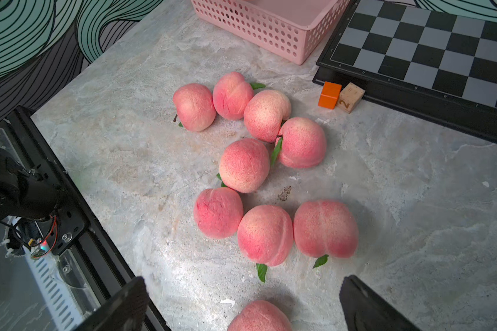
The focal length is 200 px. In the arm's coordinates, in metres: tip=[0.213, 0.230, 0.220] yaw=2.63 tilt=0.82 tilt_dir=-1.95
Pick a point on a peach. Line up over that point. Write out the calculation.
Peach: at (259, 330)
Going straight down, the gripper lands at: (261, 264)
Gap right in the picture ~ -0.002 m
Gap up in the picture ~ -0.063 m
Picture right, in the arm's axes = (cos(yaw), sin(yaw)) = (cos(2.63), sin(2.63)) = (-0.872, 0.490)
Picture up, in the arm's axes = (-sin(yaw), cos(yaw)) = (-0.490, -0.872)
Move = gap right * picture right + gap up * picture up = -0.002 * (-0.872, 0.490) + (-0.063) * (-0.490, -0.872) = (0.033, 0.054) m
Target = tip + move = (0.213, 0.230) + (0.033, 0.054) = (0.246, 0.284) m
Distance to move = sqrt(0.033**2 + 0.054**2) = 0.063 m
Lined up before the move (within 0.02 m)? 0.063 >= 0.02, so no
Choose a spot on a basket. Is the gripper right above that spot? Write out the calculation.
Basket: at (287, 26)
Going straight down, the gripper lands at: (261, 264)
Gap right in the picture ~ 0.057 m
Gap up in the picture ~ 0.364 m
Picture right, in the arm's axes = (cos(yaw), sin(yaw)) = (cos(2.63), sin(2.63)) = (-0.872, 0.490)
Picture up, in the arm's axes = (-sin(yaw), cos(yaw)) = (-0.490, -0.872)
Move = gap right * picture right + gap up * picture up = 0.057 * (-0.872, 0.490) + 0.364 * (-0.490, -0.872) = (-0.228, -0.289) m
Target = tip + move = (0.213, 0.230) + (-0.228, -0.289) = (-0.015, -0.059) m
Distance to move = sqrt((-0.228)**2 + (-0.289)**2) = 0.368 m
Lined up (within 0.02 m)? 0.368 >= 0.02, so no
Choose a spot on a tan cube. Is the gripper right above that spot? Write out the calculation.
Tan cube: at (351, 94)
Going straight down, the gripper lands at: (261, 264)
Gap right in the picture ~ 0.158 m
Gap up in the picture ~ 0.247 m
Picture right, in the arm's axes = (cos(yaw), sin(yaw)) = (cos(2.63), sin(2.63)) = (-0.872, 0.490)
Picture up, in the arm's axes = (-sin(yaw), cos(yaw)) = (-0.490, -0.872)
Move = gap right * picture right + gap up * picture up = 0.158 * (-0.872, 0.490) + 0.247 * (-0.490, -0.872) = (-0.259, -0.138) m
Target = tip + move = (0.213, 0.230) + (-0.259, -0.138) = (-0.046, 0.092) m
Distance to move = sqrt((-0.259)**2 + (-0.138)**2) = 0.293 m
Lined up (within 0.02 m)? 0.293 >= 0.02, so no
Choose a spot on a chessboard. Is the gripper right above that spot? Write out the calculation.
Chessboard: at (424, 56)
Going straight down, the gripper lands at: (261, 264)
Gap right in the picture ~ 0.275 m
Gap up in the picture ~ 0.297 m
Picture right, in the arm's axes = (cos(yaw), sin(yaw)) = (cos(2.63), sin(2.63)) = (-0.872, 0.490)
Picture up, in the arm's axes = (-sin(yaw), cos(yaw)) = (-0.490, -0.872)
Move = gap right * picture right + gap up * picture up = 0.275 * (-0.872, 0.490) + 0.297 * (-0.490, -0.872) = (-0.385, -0.124) m
Target = tip + move = (0.213, 0.230) + (-0.385, -0.124) = (-0.172, 0.106) m
Distance to move = sqrt((-0.385)**2 + (-0.124)**2) = 0.404 m
Lined up (within 0.02 m)? 0.404 >= 0.02, so no
